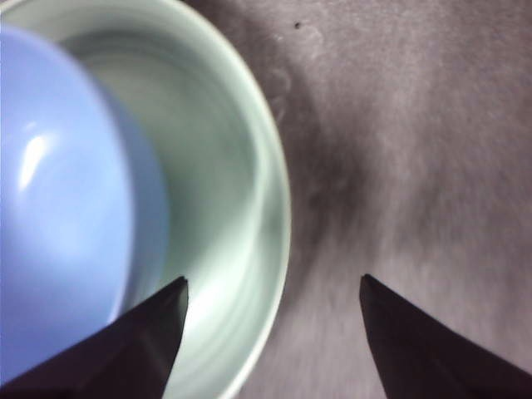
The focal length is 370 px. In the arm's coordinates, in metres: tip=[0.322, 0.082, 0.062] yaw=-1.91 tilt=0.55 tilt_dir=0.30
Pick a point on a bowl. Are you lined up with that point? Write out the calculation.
Bowl: at (59, 190)
Going straight down, the gripper lands at: (305, 273)
Offset right in the image ≈ -0.120 m
Offset up in the image ≈ 0.035 m
Image right, in the arm's axes = (cos(yaw), sin(yaw)) = (cos(-1.91), sin(-1.91)) = (-0.333, -0.943)
Image up, in the arm's axes = (-sin(yaw), cos(yaw)) = (0.943, -0.333)
Move = offset right × image right + offset up × image up = -0.120 × (-0.333, -0.943) + 0.035 × (0.943, -0.333) = (0.073, 0.102) m
Goal = tip + move = (0.322, 0.082) + (0.073, 0.102) = (0.395, 0.184) m
Length of the move = √(0.073² + 0.102²) = 0.125 m
Lined up (within 0.02 m)? 0.125 ≥ 0.02, so no
